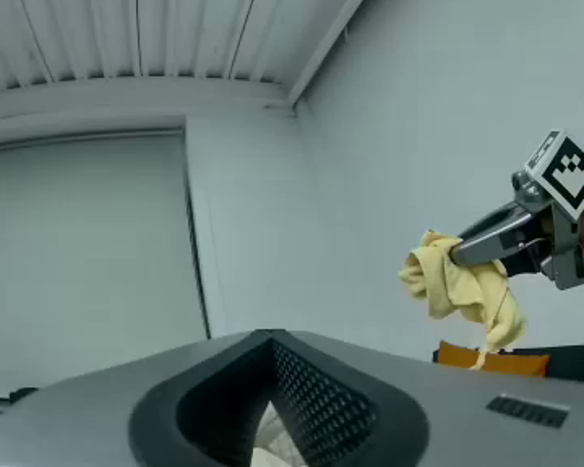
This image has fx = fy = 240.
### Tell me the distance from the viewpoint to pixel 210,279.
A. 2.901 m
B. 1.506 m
B.

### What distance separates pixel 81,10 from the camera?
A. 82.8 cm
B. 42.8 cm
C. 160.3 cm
A.

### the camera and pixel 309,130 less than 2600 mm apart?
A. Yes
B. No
A.

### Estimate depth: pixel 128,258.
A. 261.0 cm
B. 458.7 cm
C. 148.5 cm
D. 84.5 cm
C.

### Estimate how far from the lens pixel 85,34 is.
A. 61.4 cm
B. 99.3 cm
B.

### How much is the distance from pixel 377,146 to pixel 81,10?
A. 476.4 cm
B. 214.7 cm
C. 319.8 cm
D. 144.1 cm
B.

